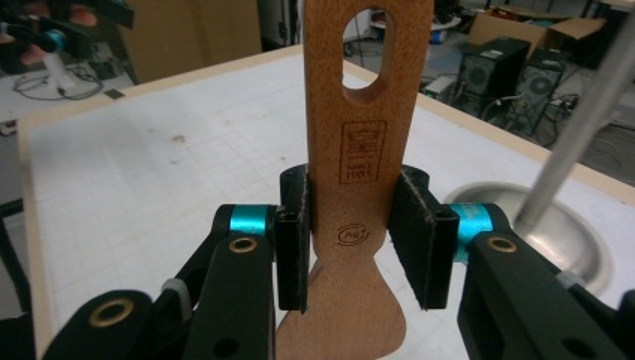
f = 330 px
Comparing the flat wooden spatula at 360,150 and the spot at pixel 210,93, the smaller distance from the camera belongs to the flat wooden spatula at 360,150.
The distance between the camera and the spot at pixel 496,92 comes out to 158.7 cm.
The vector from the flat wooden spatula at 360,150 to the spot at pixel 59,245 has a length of 35.3 cm.
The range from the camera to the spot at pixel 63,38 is 29.4 cm.
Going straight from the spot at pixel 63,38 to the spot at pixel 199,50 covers 167.4 cm.
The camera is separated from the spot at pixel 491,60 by 145.3 cm.
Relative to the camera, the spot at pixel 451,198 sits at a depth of 35.2 cm.
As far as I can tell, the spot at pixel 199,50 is 180.3 cm from the camera.
